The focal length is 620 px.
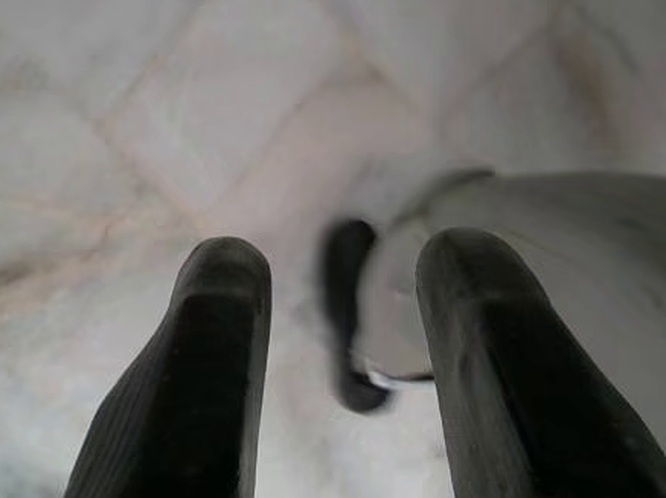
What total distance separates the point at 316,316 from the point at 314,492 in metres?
0.186

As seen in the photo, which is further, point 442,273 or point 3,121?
point 3,121

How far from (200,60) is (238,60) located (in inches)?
1.53

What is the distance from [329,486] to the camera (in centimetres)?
65.3

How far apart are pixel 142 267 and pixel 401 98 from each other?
31.8cm

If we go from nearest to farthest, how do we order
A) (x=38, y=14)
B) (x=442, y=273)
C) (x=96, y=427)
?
(x=96, y=427) → (x=442, y=273) → (x=38, y=14)

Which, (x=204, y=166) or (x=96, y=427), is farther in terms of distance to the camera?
(x=204, y=166)

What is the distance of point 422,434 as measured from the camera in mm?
658

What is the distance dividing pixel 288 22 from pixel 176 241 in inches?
9.95

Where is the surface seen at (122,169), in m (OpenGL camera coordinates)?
(-0.215, 0.081, -0.616)

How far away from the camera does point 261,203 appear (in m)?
0.629

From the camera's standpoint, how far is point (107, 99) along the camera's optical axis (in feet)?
2.004

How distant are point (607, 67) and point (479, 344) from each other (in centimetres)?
67.6

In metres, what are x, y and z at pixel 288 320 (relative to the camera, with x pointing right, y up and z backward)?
(-0.046, -0.073, -0.638)

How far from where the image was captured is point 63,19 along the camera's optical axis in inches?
23.72

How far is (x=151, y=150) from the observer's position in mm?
617

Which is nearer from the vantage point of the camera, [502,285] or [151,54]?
[502,285]

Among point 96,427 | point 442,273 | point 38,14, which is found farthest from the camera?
point 38,14

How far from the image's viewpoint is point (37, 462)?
2.051ft

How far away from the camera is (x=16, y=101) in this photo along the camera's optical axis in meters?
0.604

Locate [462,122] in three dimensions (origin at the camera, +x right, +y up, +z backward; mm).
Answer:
(134, 132, -641)

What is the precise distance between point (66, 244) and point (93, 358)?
12.0 cm

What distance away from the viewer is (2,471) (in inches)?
24.53
